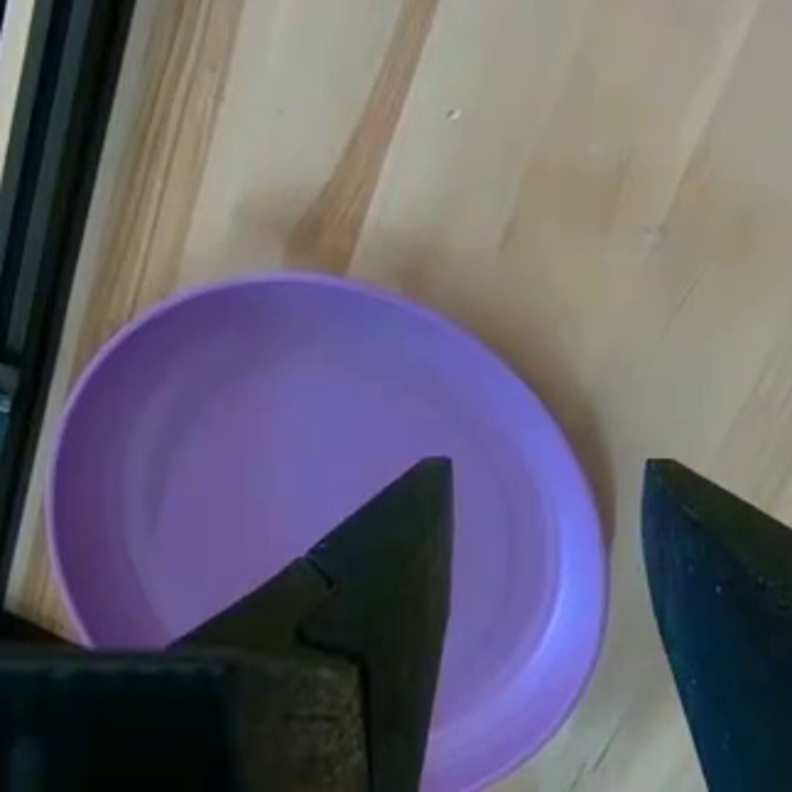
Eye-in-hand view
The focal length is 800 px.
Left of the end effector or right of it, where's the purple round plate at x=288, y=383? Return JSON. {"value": "left"}
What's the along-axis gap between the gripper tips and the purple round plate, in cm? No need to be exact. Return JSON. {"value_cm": 16}
